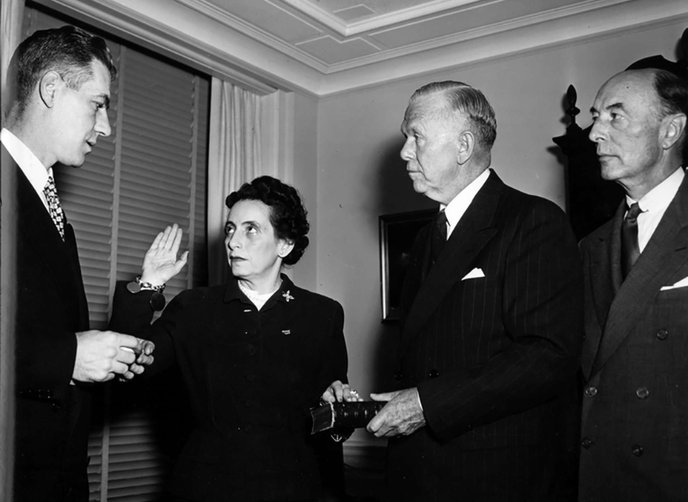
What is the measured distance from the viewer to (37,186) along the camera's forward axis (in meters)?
2.04

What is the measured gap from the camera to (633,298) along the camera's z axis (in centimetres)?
233

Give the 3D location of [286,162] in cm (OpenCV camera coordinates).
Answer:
(-50, -77, 601)

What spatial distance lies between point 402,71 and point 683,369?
4.12 meters

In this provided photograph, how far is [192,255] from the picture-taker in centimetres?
551

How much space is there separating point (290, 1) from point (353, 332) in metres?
2.71

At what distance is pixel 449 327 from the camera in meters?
2.19

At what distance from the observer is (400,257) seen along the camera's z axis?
18.6ft

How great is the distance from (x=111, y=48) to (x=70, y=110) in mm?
3157

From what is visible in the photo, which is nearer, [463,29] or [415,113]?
[415,113]

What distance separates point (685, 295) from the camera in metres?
2.27

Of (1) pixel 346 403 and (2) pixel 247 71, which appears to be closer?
(1) pixel 346 403

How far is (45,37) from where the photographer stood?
209 cm

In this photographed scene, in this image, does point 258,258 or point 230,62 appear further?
point 230,62

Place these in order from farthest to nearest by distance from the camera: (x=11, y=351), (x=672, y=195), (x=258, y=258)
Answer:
(x=258, y=258) > (x=672, y=195) > (x=11, y=351)

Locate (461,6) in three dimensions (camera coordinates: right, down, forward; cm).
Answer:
(83, -173, 491)

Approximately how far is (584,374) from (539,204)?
68cm

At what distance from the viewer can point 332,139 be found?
630 cm

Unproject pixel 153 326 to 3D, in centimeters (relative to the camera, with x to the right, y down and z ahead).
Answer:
(-78, 31, 283)

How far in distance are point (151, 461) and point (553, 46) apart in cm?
426

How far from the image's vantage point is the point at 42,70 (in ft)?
6.78

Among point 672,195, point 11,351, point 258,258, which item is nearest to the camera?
point 11,351

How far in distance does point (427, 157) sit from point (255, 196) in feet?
3.28
